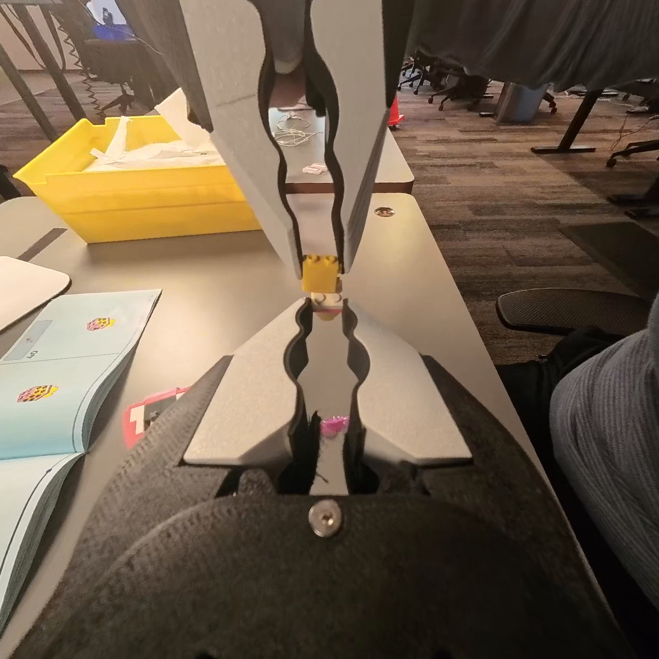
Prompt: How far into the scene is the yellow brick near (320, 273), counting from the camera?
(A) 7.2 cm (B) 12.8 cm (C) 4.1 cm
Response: B

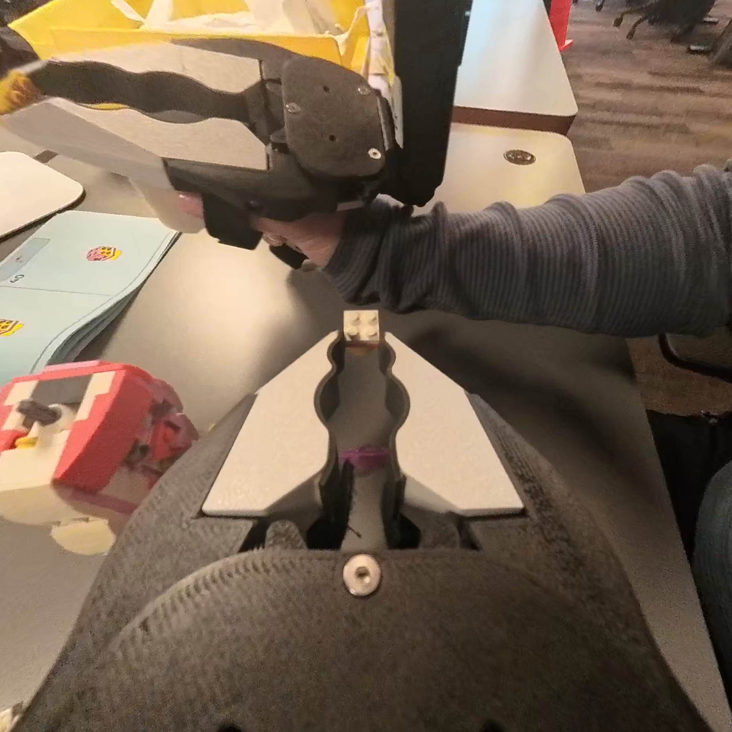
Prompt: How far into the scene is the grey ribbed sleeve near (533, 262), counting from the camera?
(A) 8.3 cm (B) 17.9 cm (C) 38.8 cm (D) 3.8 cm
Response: B

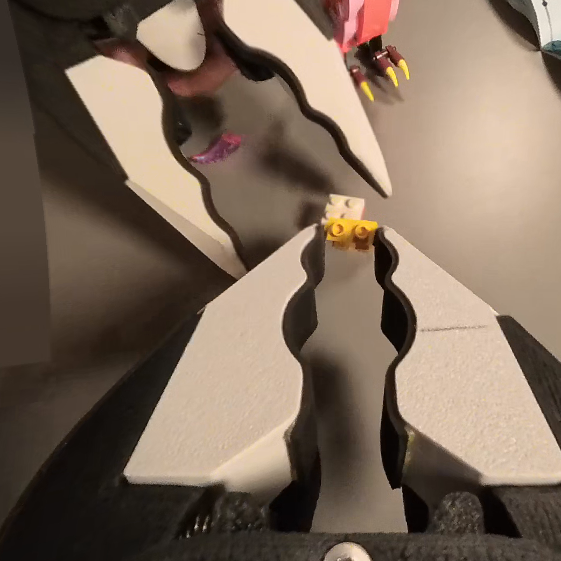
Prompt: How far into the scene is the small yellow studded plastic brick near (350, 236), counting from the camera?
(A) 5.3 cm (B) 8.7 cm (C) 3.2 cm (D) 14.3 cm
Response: D

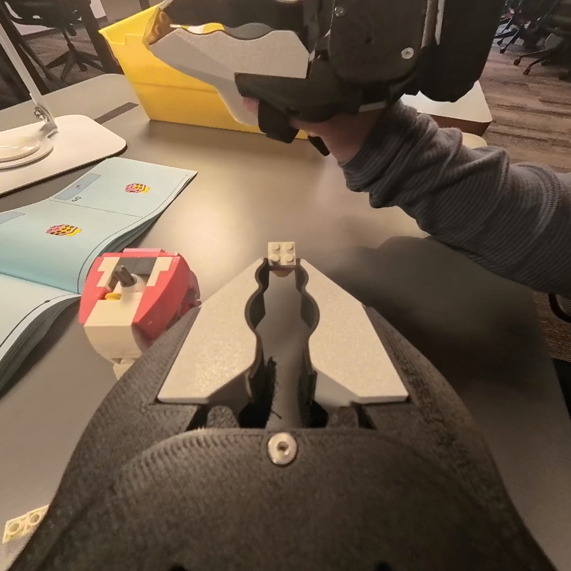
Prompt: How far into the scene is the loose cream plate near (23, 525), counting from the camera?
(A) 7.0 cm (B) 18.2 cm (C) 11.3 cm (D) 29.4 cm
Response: C

